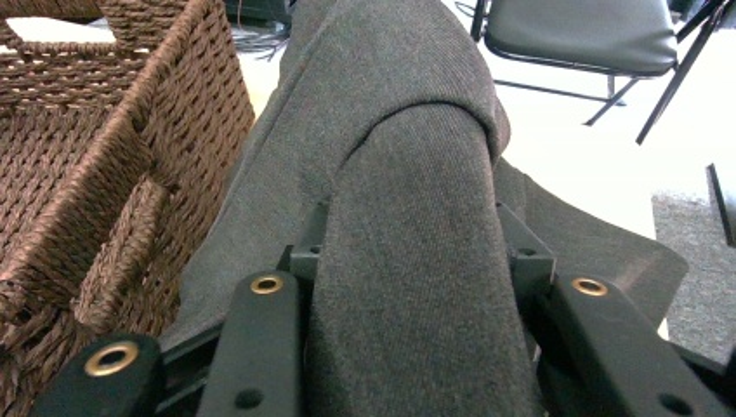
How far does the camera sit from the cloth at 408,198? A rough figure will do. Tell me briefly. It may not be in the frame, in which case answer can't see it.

It's 72 millimetres away.

